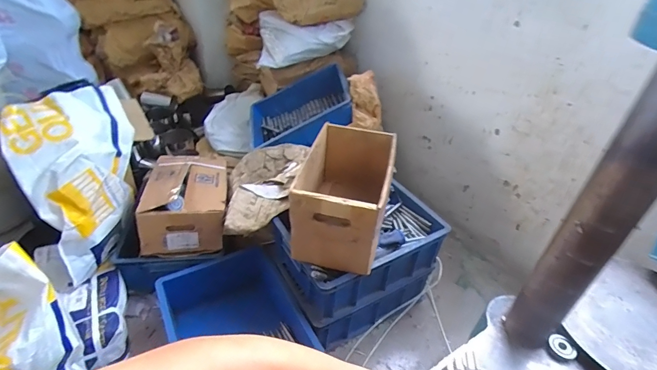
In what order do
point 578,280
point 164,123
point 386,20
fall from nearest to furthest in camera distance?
1. point 578,280
2. point 386,20
3. point 164,123

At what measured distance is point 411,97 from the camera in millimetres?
1397

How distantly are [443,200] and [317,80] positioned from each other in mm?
682

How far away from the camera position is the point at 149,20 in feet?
5.64

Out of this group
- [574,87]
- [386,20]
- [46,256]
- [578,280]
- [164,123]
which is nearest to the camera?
[578,280]

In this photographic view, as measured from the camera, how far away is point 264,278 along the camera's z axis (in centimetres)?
103.5

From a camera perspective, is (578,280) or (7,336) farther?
(7,336)

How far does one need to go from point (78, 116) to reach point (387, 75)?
1.04 metres

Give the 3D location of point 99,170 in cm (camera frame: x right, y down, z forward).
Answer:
(-58.9, -3.8, 95.2)

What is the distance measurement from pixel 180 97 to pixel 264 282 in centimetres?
108.8

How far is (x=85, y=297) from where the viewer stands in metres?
0.95

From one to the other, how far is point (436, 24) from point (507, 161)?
49.6cm

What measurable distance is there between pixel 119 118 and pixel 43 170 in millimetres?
229

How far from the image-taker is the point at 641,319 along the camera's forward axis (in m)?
0.58

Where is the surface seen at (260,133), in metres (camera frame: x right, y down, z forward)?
(-0.271, -0.207, 1.479)

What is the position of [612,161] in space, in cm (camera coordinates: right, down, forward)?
(29.8, -2.5, 39.0)

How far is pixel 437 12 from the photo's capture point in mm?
1186

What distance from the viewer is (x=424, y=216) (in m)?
1.03

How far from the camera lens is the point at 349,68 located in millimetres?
1530

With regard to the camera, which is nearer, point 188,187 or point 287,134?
point 188,187

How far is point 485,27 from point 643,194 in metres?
0.85

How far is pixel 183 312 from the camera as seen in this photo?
100.9 centimetres

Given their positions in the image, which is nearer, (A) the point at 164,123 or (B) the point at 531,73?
(B) the point at 531,73
